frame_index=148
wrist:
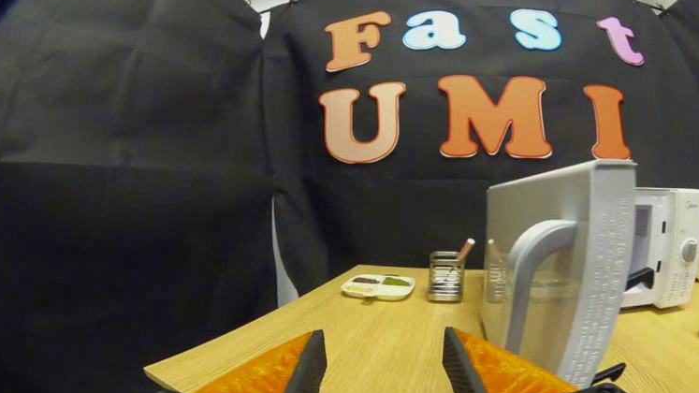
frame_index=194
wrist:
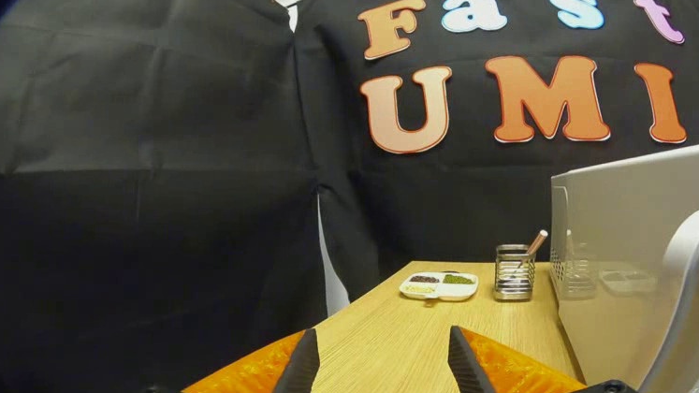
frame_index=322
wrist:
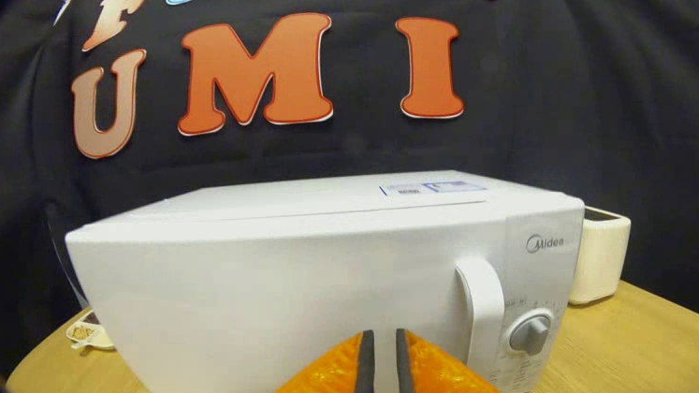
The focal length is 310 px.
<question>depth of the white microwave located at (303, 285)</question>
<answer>169 millimetres.</answer>
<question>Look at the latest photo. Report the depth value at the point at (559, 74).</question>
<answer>537 millimetres.</answer>
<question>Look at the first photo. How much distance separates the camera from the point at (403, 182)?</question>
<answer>954 millimetres.</answer>
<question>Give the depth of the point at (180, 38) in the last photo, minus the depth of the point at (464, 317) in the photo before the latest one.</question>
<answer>129 millimetres.</answer>
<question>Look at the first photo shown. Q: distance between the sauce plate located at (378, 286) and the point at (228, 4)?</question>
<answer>1316 millimetres.</answer>
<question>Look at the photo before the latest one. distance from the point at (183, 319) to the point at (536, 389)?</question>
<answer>742 millimetres.</answer>
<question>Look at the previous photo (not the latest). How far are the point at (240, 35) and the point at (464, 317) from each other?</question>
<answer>1113 millimetres.</answer>
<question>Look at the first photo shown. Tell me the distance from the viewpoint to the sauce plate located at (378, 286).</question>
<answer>659 millimetres.</answer>
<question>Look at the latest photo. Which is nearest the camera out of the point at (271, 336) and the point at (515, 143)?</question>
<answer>The point at (271, 336).</answer>
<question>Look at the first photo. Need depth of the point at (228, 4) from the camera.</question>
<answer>930 millimetres.</answer>
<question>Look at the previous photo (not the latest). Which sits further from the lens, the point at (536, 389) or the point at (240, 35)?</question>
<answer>The point at (240, 35).</answer>
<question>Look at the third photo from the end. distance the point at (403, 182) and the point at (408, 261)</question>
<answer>305 millimetres.</answer>
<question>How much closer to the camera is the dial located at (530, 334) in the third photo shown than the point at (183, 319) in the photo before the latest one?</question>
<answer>409 millimetres.</answer>
